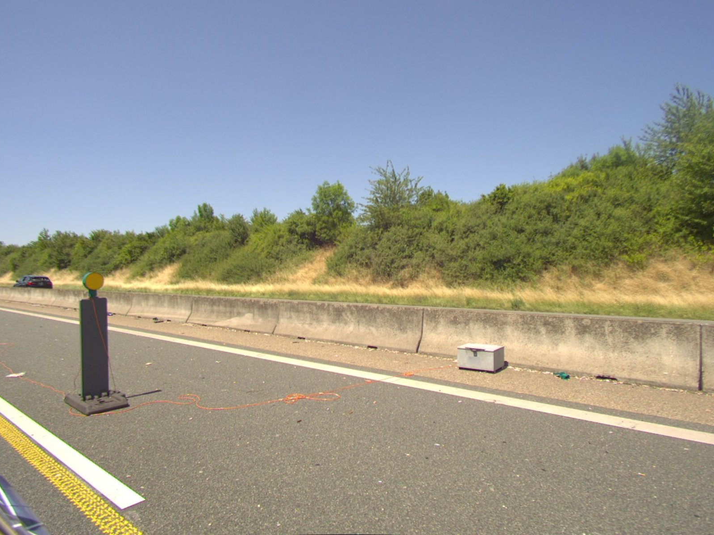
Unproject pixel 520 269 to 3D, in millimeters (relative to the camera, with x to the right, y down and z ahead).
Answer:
(10157, 133, 27795)

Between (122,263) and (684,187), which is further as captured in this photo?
(122,263)

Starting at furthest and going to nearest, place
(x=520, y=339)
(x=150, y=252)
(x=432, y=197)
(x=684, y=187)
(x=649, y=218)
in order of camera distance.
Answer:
1. (x=150, y=252)
2. (x=432, y=197)
3. (x=649, y=218)
4. (x=684, y=187)
5. (x=520, y=339)

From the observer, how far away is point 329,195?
147 feet

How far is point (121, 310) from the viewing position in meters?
16.1

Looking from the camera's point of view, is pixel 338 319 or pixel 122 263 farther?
pixel 122 263

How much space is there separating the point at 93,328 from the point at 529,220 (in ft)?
85.6

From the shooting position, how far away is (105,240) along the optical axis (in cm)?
7739

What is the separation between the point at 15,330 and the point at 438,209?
32450 millimetres

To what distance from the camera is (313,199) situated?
44944 mm

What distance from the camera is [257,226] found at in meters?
62.6

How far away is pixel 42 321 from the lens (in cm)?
1456

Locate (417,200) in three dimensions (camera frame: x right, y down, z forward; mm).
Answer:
(5374, -5870, 40030)

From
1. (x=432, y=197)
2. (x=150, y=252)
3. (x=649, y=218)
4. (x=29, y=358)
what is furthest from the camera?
(x=150, y=252)

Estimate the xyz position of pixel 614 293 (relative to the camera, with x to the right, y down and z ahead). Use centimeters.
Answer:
(1385, 137, 2416)

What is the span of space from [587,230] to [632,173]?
723cm

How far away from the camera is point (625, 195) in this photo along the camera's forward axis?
1089 inches

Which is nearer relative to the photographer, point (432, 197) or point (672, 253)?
point (672, 253)

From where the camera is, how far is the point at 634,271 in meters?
24.9

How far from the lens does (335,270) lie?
39.4 metres

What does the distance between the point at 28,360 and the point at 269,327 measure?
4694 millimetres

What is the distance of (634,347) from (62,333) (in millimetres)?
12555

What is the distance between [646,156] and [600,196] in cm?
462
